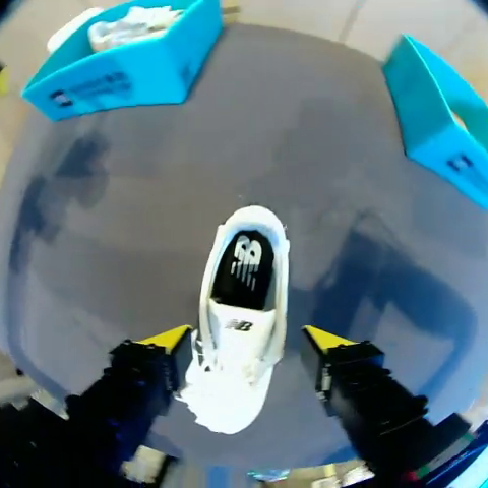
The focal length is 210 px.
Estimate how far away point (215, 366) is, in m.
0.187
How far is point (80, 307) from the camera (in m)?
0.262
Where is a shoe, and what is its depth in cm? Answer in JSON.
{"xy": [239, 338], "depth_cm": 17.3}
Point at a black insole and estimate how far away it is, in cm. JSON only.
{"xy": [244, 275], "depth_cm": 23.5}
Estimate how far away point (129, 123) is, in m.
0.280
